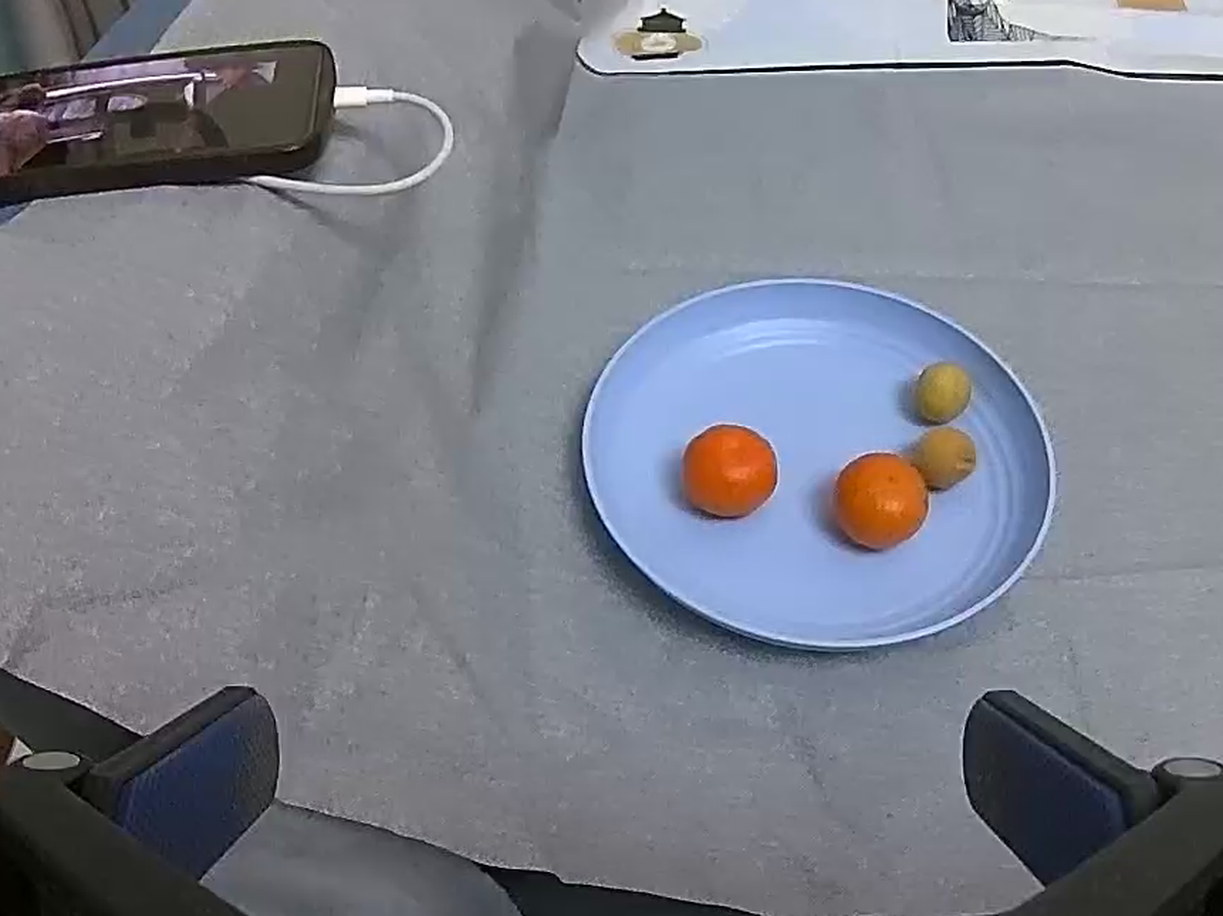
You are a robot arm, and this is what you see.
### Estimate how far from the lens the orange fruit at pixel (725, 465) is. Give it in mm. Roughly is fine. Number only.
420

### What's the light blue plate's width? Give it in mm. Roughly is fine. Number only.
197

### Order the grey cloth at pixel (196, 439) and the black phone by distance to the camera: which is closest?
grey cloth

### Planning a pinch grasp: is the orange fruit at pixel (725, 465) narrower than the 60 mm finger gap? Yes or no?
yes

